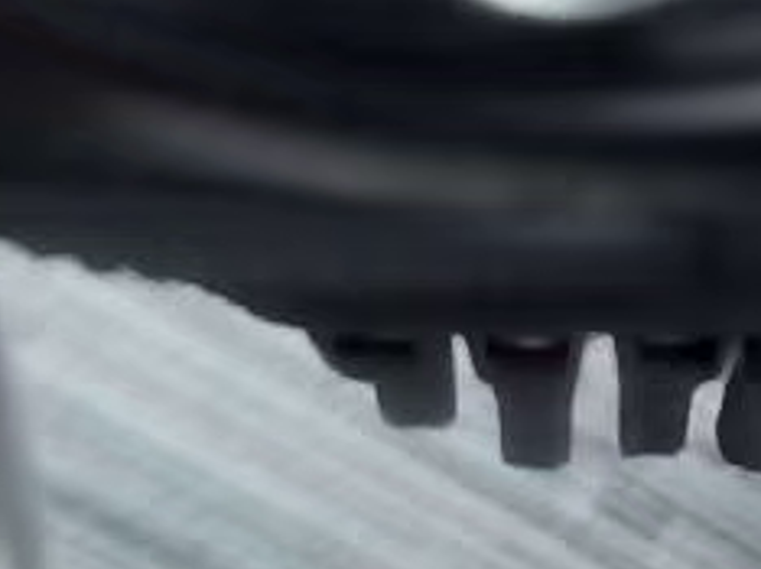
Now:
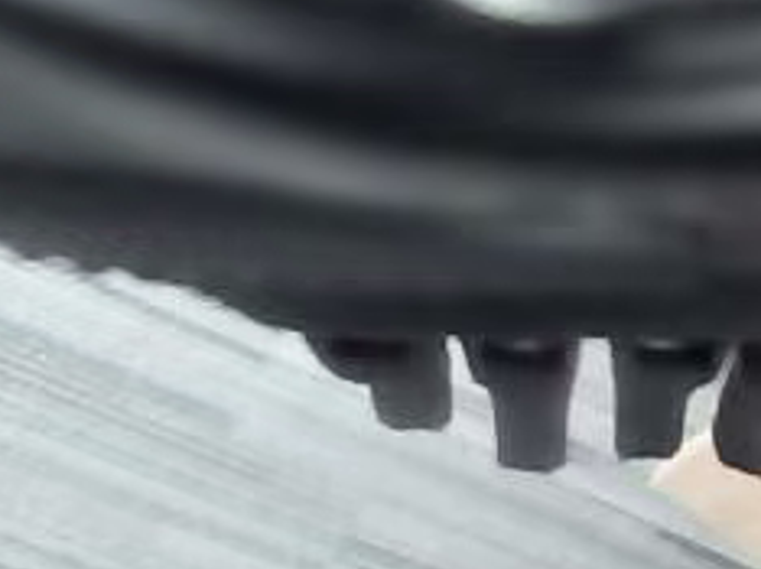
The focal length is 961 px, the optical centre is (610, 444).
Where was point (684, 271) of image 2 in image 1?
on the gripper
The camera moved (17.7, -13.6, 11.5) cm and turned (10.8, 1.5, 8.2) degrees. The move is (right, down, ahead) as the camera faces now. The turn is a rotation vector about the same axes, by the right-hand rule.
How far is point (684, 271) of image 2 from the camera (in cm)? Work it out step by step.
Same point in image 1: it moves with the camera, so can't triangulate
Depth by eye ≈ 6.3 cm
